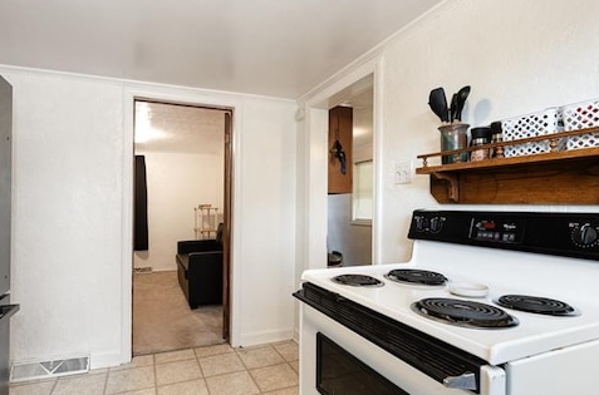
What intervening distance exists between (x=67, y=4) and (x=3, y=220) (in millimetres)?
1087

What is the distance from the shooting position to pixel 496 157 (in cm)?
131

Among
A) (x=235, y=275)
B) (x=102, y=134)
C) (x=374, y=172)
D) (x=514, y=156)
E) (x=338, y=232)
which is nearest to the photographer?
(x=514, y=156)

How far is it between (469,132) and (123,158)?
2299 mm

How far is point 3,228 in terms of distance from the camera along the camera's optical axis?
4.75 ft

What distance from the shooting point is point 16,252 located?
7.06 feet

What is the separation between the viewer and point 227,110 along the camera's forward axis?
115 inches

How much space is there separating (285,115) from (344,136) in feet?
2.00

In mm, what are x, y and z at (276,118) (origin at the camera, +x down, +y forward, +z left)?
(-724, 3062, 226)

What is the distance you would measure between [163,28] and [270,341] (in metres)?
2.58

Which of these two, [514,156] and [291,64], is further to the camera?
[291,64]

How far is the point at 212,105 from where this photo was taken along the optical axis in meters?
2.81

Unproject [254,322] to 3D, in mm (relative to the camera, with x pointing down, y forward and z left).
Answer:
(1126, 2907, 419)

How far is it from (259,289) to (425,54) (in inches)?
85.9

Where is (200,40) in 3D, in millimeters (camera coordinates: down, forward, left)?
(-924, 1931, 595)

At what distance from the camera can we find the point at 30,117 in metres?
2.21

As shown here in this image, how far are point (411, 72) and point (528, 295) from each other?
1216 millimetres

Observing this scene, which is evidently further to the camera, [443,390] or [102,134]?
[102,134]

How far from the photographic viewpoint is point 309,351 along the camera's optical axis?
1.29 metres

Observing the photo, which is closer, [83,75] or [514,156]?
[514,156]

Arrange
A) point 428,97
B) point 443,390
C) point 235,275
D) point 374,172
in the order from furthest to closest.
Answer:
point 235,275
point 374,172
point 428,97
point 443,390

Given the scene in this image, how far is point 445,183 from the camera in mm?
1594

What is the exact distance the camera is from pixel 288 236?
3.09 metres
